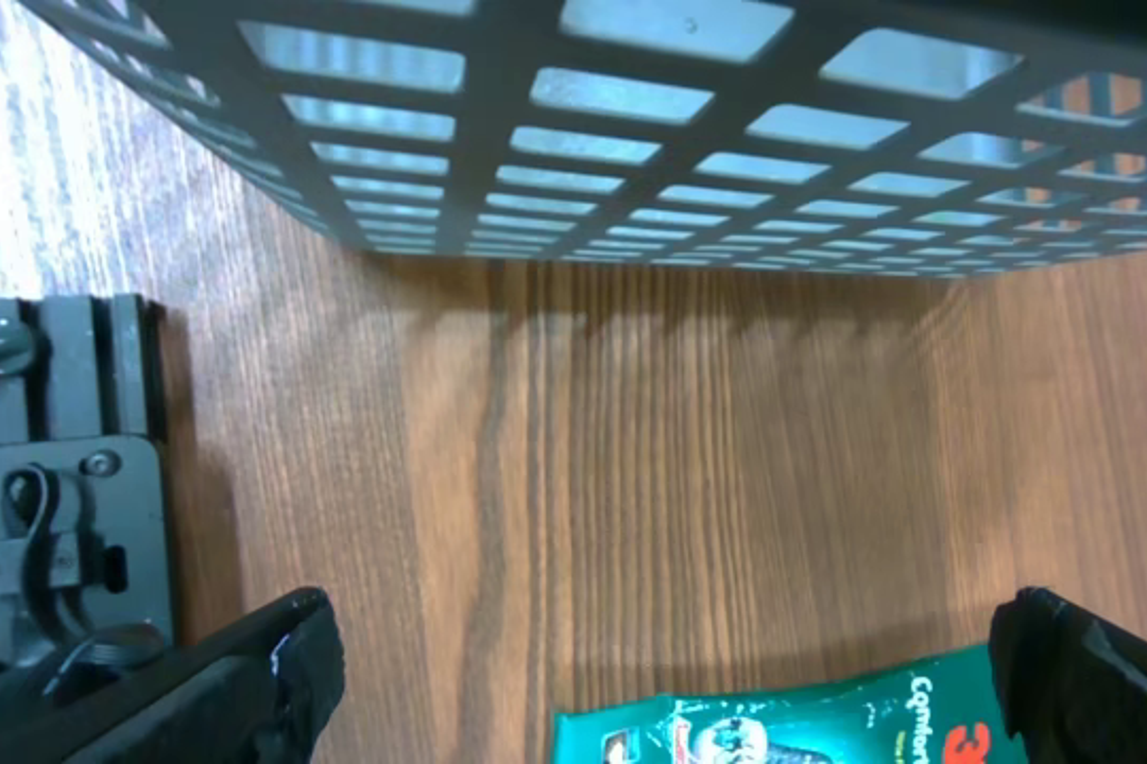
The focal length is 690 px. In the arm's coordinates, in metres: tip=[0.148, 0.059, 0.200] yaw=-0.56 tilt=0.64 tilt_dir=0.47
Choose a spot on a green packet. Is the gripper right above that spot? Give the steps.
Green packet: pixel (912, 714)
Where the gripper would land: (489, 499)
Offset right in the picture ≈ 0.207 m
Offset up in the picture ≈ -0.111 m
Picture right, in the arm's axes = (cos(yaw), sin(yaw)) = (cos(-0.56), sin(-0.56)) = (0.847, -0.531)
Picture up, in the arm's axes = (-sin(yaw), cos(yaw)) = (0.531, 0.847)
Move = offset right × picture right + offset up × picture up = 0.207 × (0.847, -0.531) + (-0.111) × (0.531, 0.847) = (0.116, -0.204) m
New position = tip + move = (0.148, 0.059) + (0.116, -0.204) = (0.264, -0.145) m
Length of the move = √(0.116² + (-0.204)²) = 0.235 m
Lined up (within 0.02 m)? 0.235 ≥ 0.02, so no
